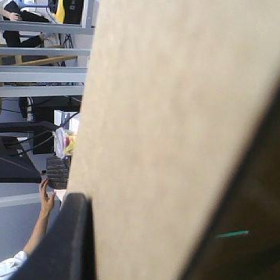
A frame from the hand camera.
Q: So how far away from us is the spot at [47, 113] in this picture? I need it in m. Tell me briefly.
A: 2.42 m or so.
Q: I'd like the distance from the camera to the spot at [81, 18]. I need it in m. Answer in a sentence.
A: It's about 3.40 m away.
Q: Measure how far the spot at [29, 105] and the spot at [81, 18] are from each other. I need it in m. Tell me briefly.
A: ~1.28 m
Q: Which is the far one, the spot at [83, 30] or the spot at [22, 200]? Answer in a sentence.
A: The spot at [83, 30] lies farther out.
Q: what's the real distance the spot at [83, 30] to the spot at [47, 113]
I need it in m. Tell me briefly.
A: Approximately 1.24 m.
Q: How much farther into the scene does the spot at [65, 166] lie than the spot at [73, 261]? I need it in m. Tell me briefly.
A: About 1.70 m further away.
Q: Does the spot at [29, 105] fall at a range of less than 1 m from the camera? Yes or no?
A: No
